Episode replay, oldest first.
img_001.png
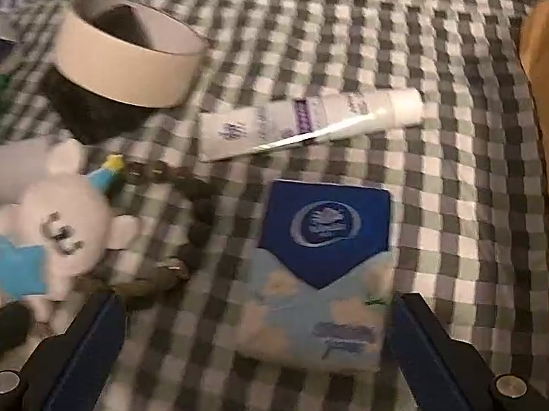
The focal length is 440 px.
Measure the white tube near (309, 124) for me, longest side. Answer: 11.8 centimeters
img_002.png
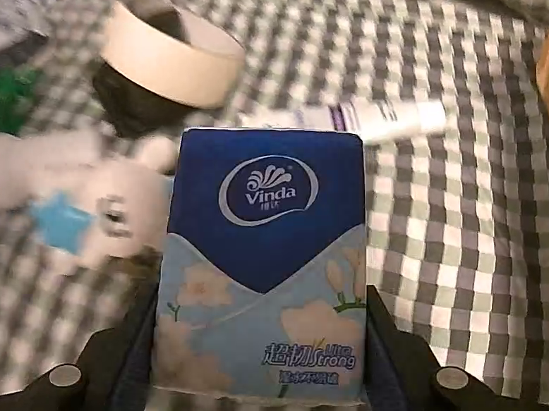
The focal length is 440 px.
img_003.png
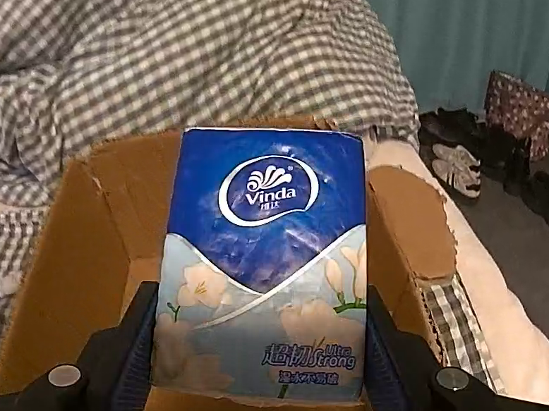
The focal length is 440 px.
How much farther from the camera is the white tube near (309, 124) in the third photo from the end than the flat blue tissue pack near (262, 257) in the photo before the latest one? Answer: 11.0 centimeters
